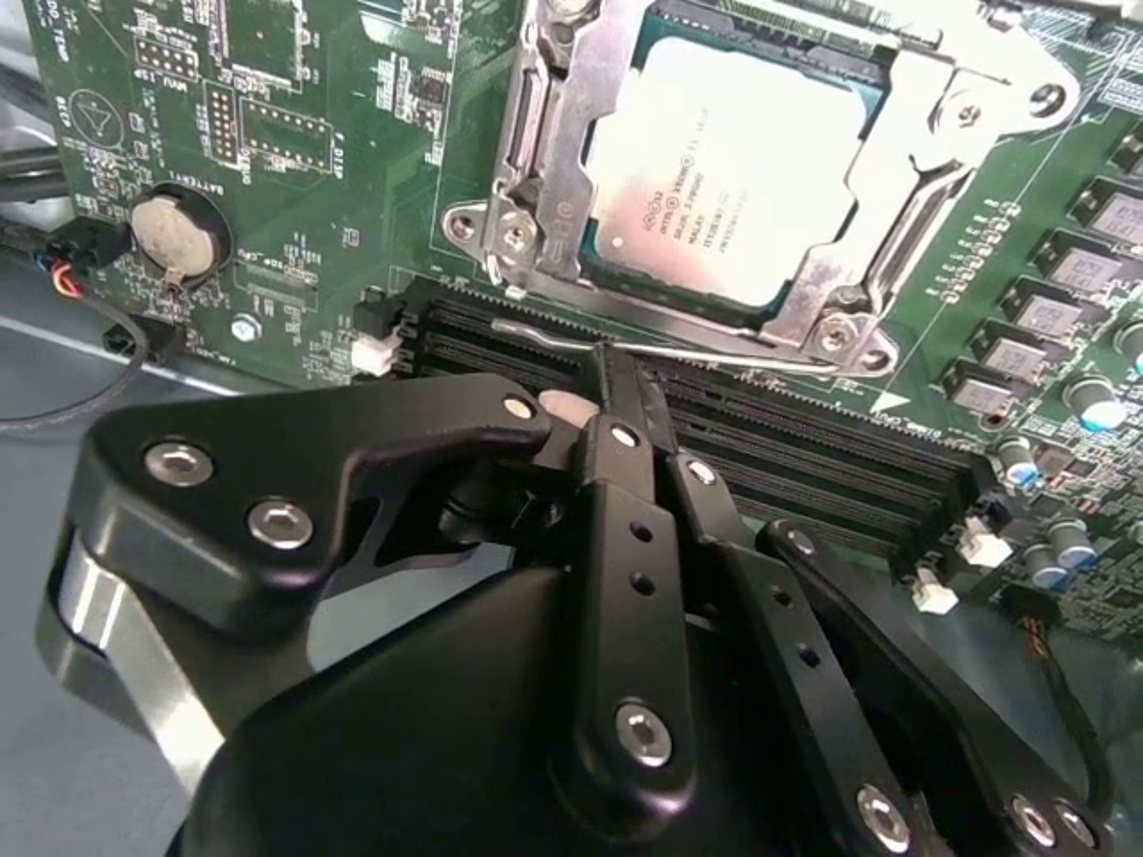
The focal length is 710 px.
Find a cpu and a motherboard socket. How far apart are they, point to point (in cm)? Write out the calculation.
Cpu: pixel (742, 161), depth ≈ 12.7 cm
Motherboard socket: pixel (538, 170), depth ≈ 13.7 cm
Gap across the image ≈ 3.7 cm
Depth gap = 13.7 - 12.7 = 1.0 cm
Straight-line distance = sqrt(gap across the image^2 + depth gap^2) = sqrt(3.7^2 + 1.0^2) = 3.8 cm
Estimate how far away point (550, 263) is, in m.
0.15
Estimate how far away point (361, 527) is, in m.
0.09
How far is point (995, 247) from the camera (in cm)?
13.6
